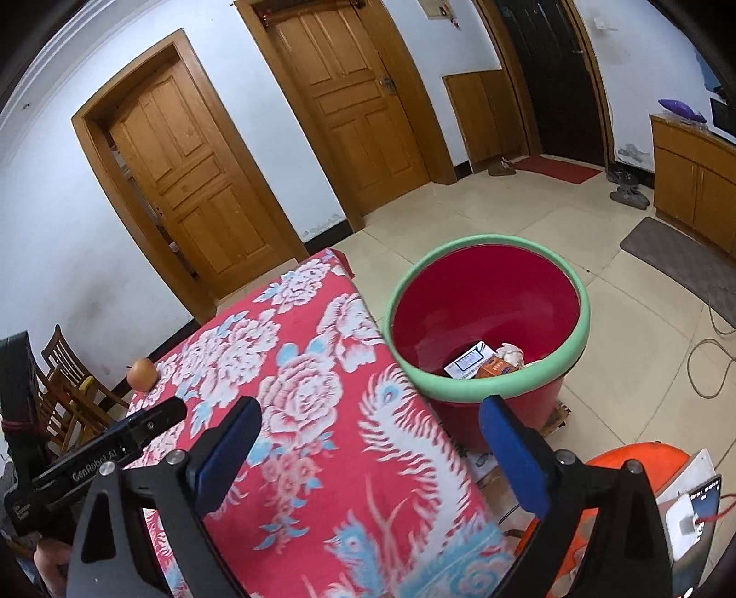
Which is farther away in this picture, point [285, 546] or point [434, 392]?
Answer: point [434, 392]
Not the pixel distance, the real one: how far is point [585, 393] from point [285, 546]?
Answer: 80.0 centimetres
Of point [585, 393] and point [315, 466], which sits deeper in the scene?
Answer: point [585, 393]
